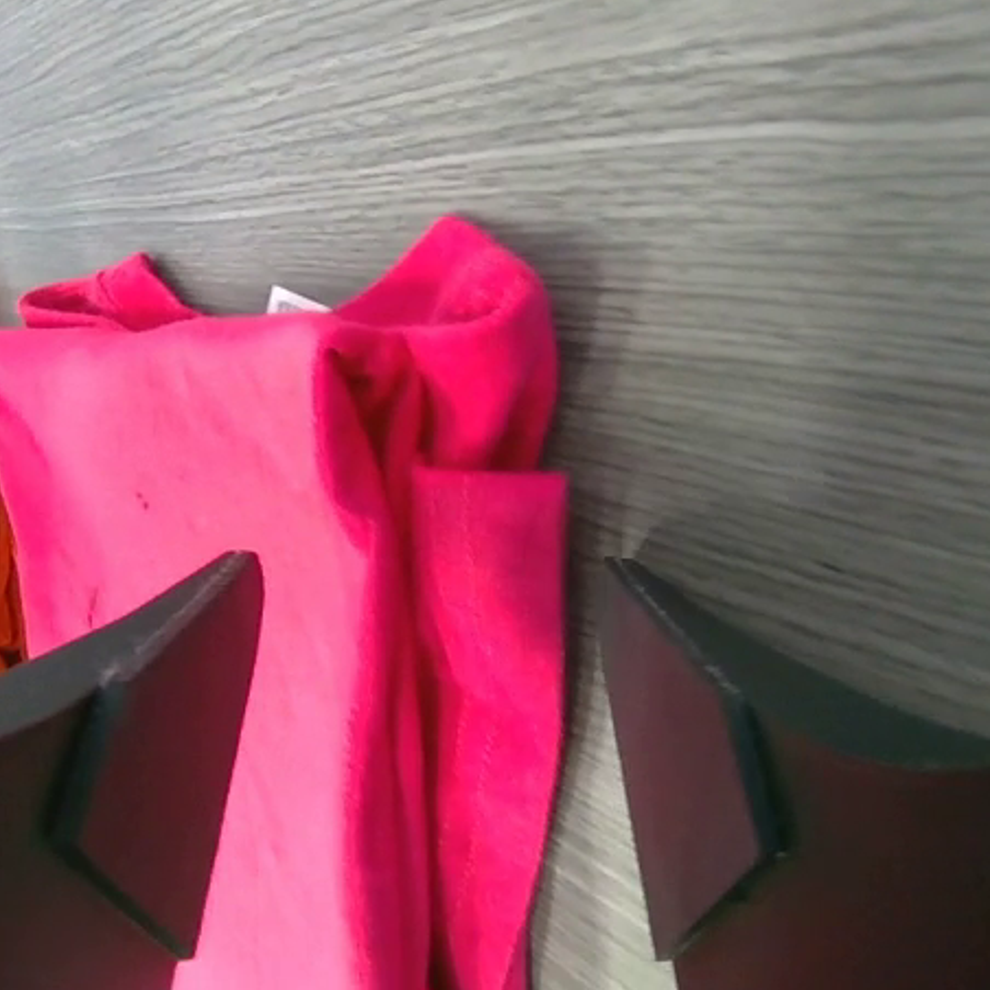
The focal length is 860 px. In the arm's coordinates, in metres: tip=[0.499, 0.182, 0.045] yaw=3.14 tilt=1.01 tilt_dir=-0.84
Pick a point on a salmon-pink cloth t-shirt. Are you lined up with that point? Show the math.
Salmon-pink cloth t-shirt: at (358, 443)
Going straight down, the gripper lands at: (442, 568)
Gap right in the image ≈ -0.012 m
Gap up in the image ≈ 0.022 m
Image right, in the arm's axes = (cos(yaw), sin(yaw)) = (cos(3.14), sin(3.14)) = (-1.000, 0.002)
Image up, in the arm's axes = (-sin(yaw), cos(yaw)) = (-0.002, -1.000)
Move = gap right * image right + gap up * image up = -0.012 * (-1.000, 0.002) + 0.022 * (-0.002, -1.000) = (0.012, -0.022) m
New position = tip + move = (0.499, 0.182) + (0.012, -0.022) = (0.511, 0.160) m
Distance to move = sqrt(0.012^2 + (-0.022)^2) = 0.025 m
Lined up (within 0.02 m)? 0.025 >= 0.02, so no
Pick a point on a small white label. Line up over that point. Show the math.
Small white label: at (285, 296)
Going straight down, the gripper lands at: (442, 568)
Gap right in the image ≈ -0.076 m
Gap up in the image ≈ 0.047 m
Image right, in the arm's axes = (cos(yaw), sin(yaw)) = (cos(3.14), sin(3.14)) = (-1.000, 0.002)
Image up, in the arm's axes = (-sin(yaw), cos(yaw)) = (-0.002, -1.000)
Move = gap right * image right + gap up * image up = -0.076 * (-1.000, 0.002) + 0.047 * (-0.002, -1.000) = (0.076, -0.047) m
New position = tip + move = (0.499, 0.182) + (0.076, -0.047) = (0.575, 0.135) m
Distance to move = sqrt(0.076^2 + (-0.047)^2) = 0.089 m
Already lined up (within 0.02 m)? 0.089 >= 0.02, so no
